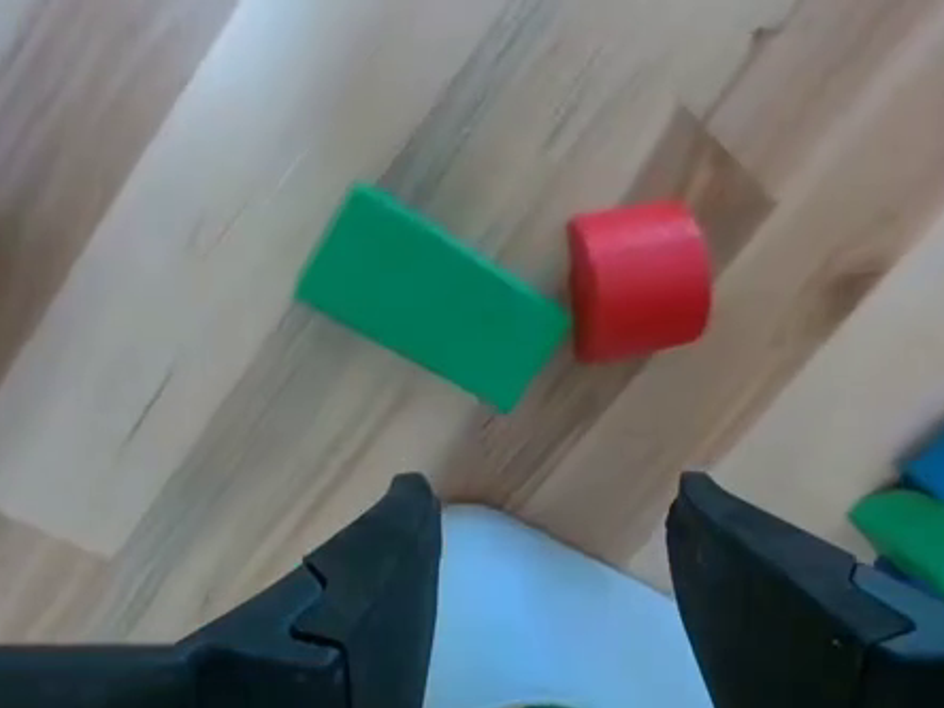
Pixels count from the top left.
### Which side of the green bar, right or left, should a spoon go if it must sit between the green bar and the red cylinder seen at x=638, y=278 in the picture?
right

### If this image were projected onto a thin screen and watched from in front of the screen, would the red cylinder seen at x=638, y=278 appear to the left or right of the green bar?
right

